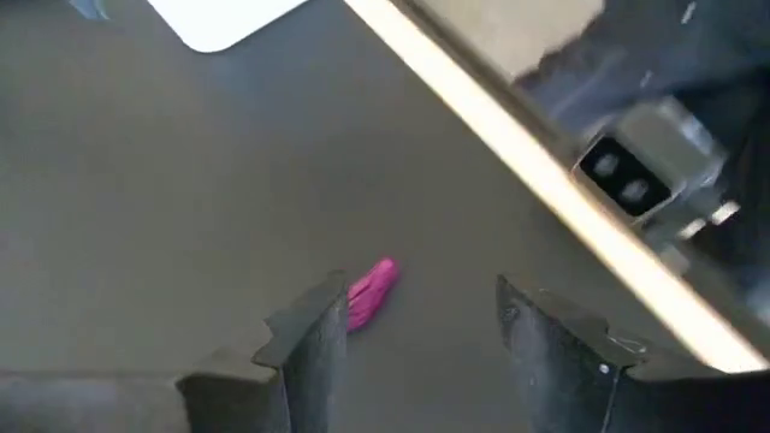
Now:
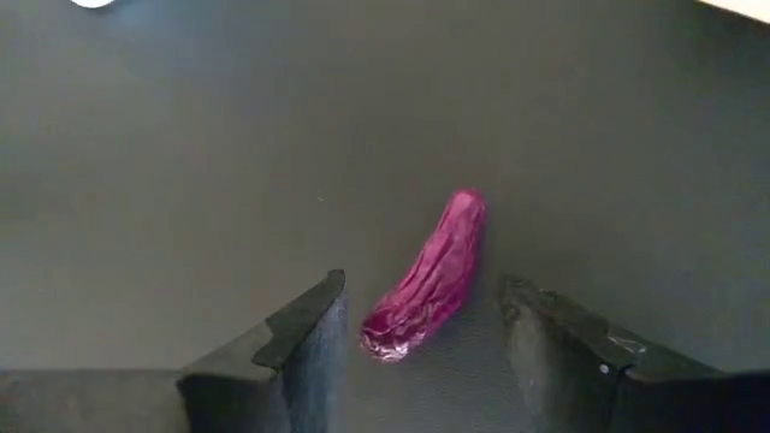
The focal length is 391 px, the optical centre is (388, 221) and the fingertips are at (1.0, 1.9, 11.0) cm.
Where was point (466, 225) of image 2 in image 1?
[380, 281]
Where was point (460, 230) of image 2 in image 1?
[373, 285]
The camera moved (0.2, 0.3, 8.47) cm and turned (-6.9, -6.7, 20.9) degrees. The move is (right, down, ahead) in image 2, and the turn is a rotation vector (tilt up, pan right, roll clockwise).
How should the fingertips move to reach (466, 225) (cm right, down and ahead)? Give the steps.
Same point in image 1: (380, 281)
Lens distortion: small
Corrected for the turn = (380, 281) rotated by (6.9, 6.7, -20.9) degrees = (438, 225)
Parallax in x = 438 - 466 = -28 px
Pixels from centre = 438 - 388 = 50 px
Depth = (focal length * move right - pixels from centre * move ahead) / parallax = (391 * 0.2 - 50 * 8.47) / (-28) = (78.2 - 423.5) / (-28) = -345.3 / (-28) = 12.3 cm
Right of the camera = (x - centre x) * depth / focal length = (466 - 388) * 12.3 / 391 = 2.5 cm
Down from the camera = (y - centre y) * depth / focal length = (225 - 221) * 12.3 / 391 = 0.1 cm
From the fingertips = (right, down, depth) - fingertips = (2.5, 0.1, 12.3) - (1.0, 1.9, 11.0) = (1.5, -1.8, 1.3) cm
Between the fingers? no
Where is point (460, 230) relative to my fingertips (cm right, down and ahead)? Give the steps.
Same point in image 1: (373, 285)
Lens distortion: small
Corrected for the turn = (373, 285) rotated by (6.9, 6.7, -20.9) degrees = (433, 231)
Parallax in x = 433 - 460 = -27 px
Pixels from centre = 433 - 388 = 45 px
Depth = (focal length * move right - pixels from centre * move ahead) / parallax = (391 * 0.2 - 45 * 8.47) / (-27) = (78.2 - 381.15) / (-27) = -302.95 / (-27) = 11.2 cm
Right of the camera = (x - centre x) * depth / focal length = (460 - 388) * 11.2 / 391 = 2.1 cm
Down from the camera = (y - centre y) * depth / focal length = (230 - 221) * 11.2 / 391 = 0.3 cm
From the fingertips = (right, down, depth) - fingertips = (2.1, 0.3, 11.2) - (1.0, 1.9, 11.0) = (1.1, -1.6, 0.2) cm
Between the fingers? maybe
